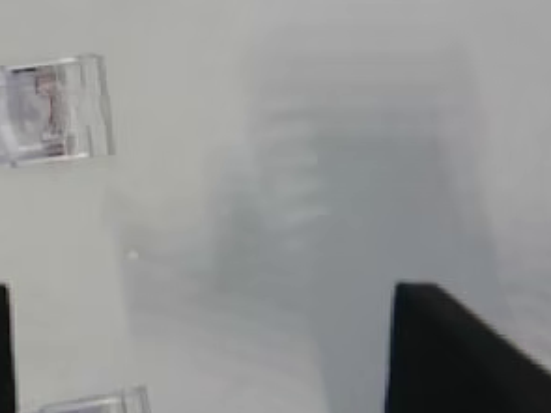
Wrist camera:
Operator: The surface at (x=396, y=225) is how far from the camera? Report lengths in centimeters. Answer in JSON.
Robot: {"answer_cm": 35.1}
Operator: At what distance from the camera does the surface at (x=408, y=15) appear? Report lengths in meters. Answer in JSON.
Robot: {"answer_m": 0.353}
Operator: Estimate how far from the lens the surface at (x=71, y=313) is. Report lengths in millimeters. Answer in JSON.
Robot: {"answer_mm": 332}
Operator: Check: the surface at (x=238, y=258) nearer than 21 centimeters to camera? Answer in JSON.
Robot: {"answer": false}
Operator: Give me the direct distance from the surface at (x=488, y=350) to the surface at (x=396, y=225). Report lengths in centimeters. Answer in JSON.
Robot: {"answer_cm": 25.1}
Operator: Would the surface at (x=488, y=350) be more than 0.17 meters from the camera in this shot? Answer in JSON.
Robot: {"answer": false}
